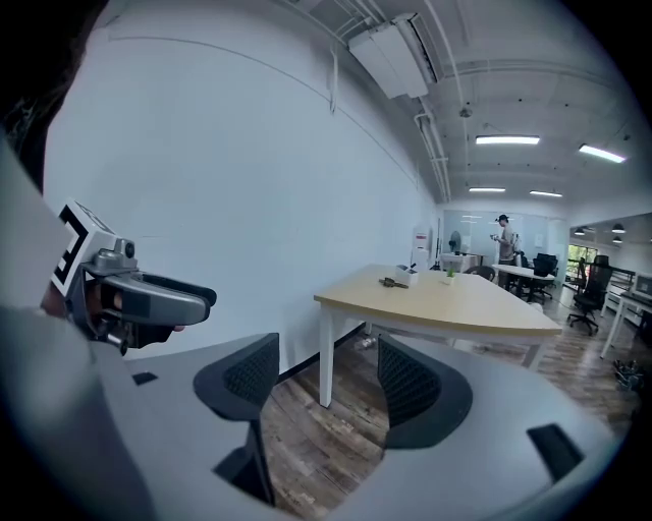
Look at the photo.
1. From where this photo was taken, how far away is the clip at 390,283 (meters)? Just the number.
0.770
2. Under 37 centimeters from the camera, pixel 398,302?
No
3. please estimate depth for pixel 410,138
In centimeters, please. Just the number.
253.2
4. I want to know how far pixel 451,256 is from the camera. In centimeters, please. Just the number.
307.7
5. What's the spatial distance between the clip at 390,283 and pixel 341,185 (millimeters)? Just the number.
847
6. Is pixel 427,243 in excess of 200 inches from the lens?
No
